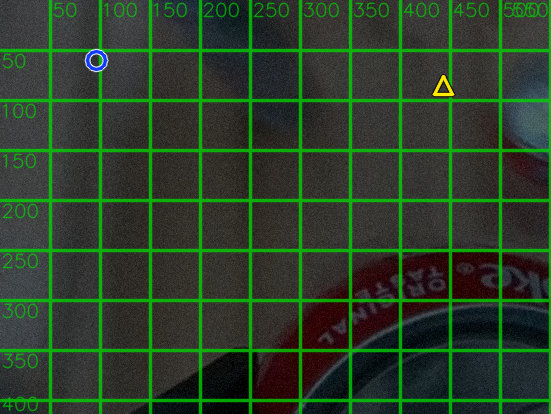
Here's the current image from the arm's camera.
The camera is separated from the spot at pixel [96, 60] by 36 cm.
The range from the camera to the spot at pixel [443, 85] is 44 cm.
